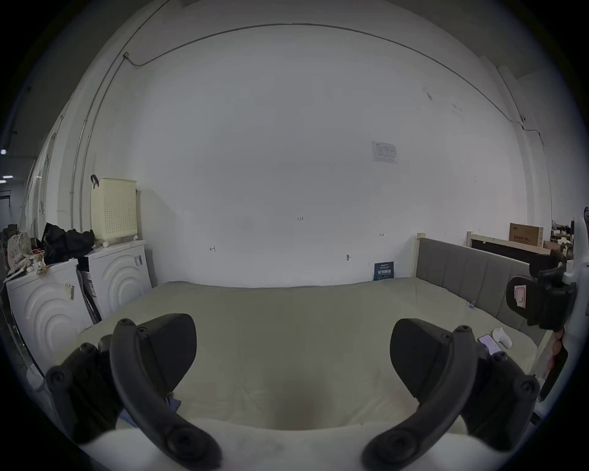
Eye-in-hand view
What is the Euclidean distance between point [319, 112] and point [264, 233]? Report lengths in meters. 0.963
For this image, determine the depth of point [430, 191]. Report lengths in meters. 1.138
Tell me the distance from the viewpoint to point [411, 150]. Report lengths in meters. 1.091
